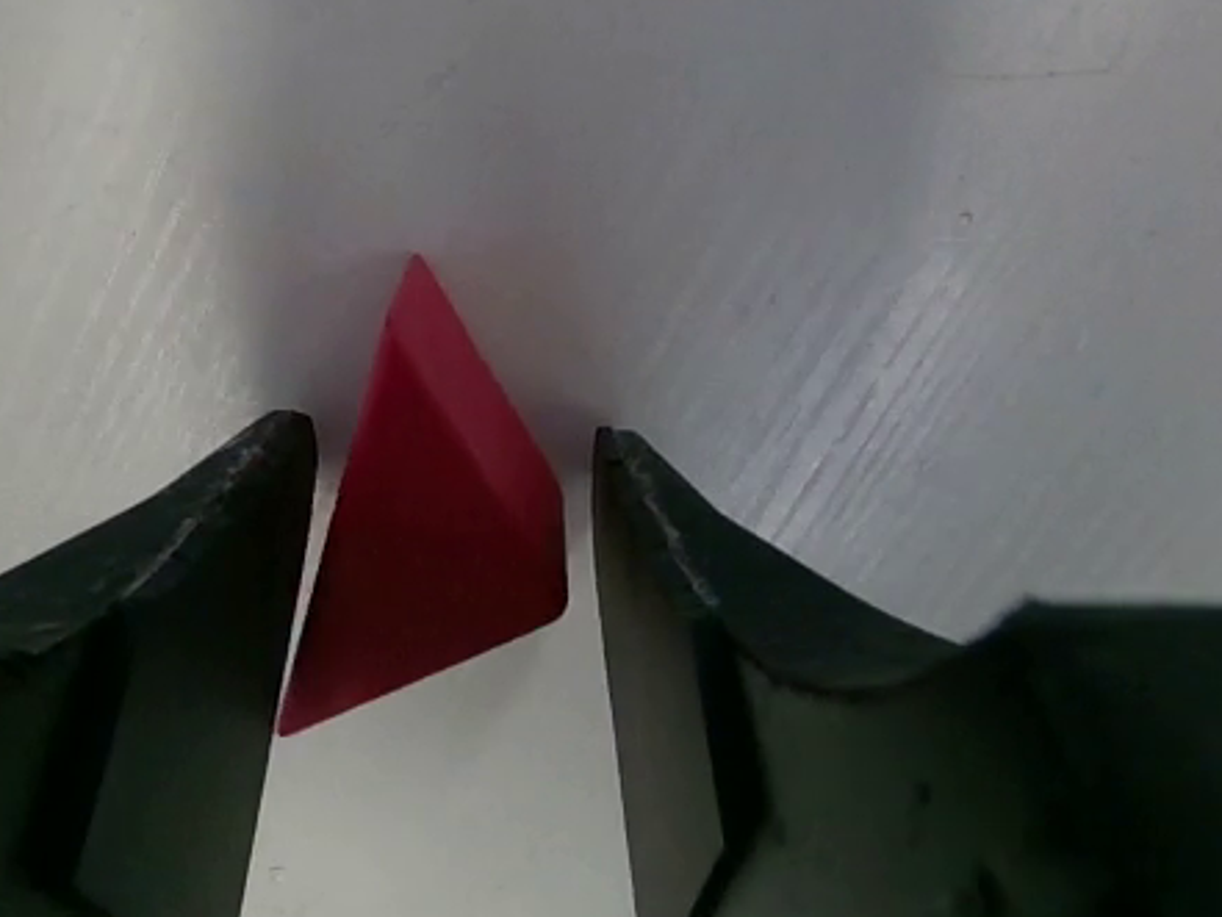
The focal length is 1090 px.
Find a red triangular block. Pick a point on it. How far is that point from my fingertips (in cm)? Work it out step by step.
Where the fingertips would meet: at (446, 448), depth ≈ 14.9 cm
Red triangular block: at (444, 549), depth ≈ 13.0 cm
Ahead = object depth − fingertip depth = 13.0 − 14.9 = -1.9 cm
Right of the fingertips ≈ 0.1 cm
Down from the fingertips ≈ 1.0 cm
Total distance = √(ahead² + right² + down²) = √((-1.9)² + 0.1² + 1.0²) = 2.1 cm
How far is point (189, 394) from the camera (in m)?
0.155
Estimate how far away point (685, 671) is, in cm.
7.8
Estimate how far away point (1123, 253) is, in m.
0.144
